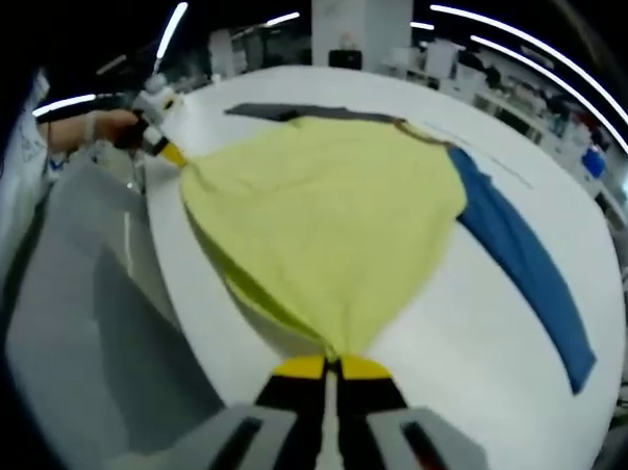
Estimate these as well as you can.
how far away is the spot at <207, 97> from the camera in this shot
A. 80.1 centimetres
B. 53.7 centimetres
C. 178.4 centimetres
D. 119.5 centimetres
A
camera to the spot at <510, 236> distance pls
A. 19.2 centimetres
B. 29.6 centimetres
A
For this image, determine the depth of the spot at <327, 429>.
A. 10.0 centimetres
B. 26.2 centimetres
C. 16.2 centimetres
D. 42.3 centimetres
A
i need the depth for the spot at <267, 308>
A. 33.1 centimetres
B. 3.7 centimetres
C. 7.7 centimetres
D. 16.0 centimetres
D
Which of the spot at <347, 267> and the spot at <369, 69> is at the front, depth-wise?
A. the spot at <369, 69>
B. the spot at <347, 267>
B
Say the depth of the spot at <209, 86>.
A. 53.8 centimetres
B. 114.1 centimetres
B
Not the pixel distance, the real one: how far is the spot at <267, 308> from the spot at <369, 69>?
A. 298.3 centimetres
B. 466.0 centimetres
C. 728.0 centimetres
A
